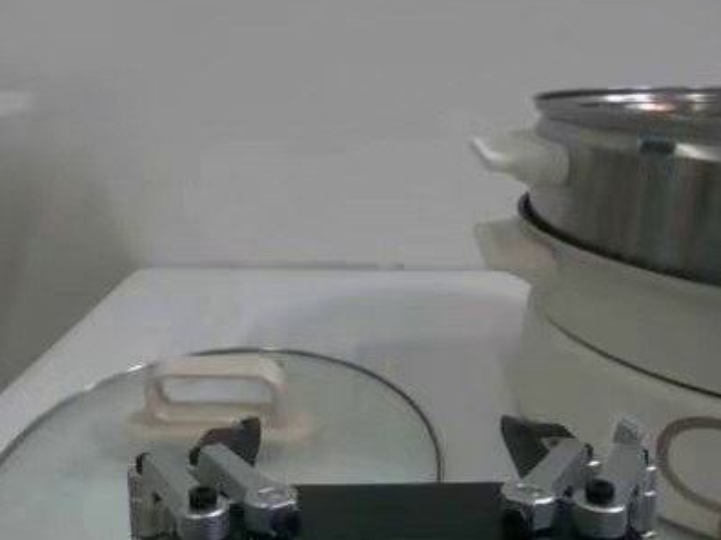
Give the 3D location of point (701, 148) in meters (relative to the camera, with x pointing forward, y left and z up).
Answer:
(0.262, -0.148, 0.053)

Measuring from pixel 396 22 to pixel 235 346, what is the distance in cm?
37.5

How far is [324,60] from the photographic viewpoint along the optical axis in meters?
0.652

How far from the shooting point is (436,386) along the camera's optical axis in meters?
0.481

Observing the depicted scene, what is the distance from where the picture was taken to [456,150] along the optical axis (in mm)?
681

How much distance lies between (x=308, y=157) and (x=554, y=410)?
427 millimetres

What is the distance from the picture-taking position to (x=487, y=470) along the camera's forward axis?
38.5 cm

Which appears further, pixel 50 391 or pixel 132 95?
pixel 132 95

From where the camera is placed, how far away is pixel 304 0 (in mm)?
632

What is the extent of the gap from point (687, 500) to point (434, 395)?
0.654 feet

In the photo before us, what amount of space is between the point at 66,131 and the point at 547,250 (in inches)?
22.84

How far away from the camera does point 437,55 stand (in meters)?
0.647

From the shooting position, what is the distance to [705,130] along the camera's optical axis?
0.261 meters

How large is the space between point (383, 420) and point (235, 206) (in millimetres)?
374

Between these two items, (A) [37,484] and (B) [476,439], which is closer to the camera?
(A) [37,484]

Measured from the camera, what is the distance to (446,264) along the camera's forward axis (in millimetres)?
727

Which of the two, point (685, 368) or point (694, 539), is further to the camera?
point (694, 539)

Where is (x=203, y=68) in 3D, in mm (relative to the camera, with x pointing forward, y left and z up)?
(659, 173, 221)

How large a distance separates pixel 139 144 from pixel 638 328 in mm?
580

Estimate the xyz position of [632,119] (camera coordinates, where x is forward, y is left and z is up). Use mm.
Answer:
(286, -129, 71)

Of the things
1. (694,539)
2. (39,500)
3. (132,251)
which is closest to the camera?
(694,539)

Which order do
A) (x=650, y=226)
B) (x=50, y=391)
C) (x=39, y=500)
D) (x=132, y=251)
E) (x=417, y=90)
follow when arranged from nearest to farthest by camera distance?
1. (x=650, y=226)
2. (x=39, y=500)
3. (x=50, y=391)
4. (x=417, y=90)
5. (x=132, y=251)

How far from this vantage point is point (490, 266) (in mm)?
376
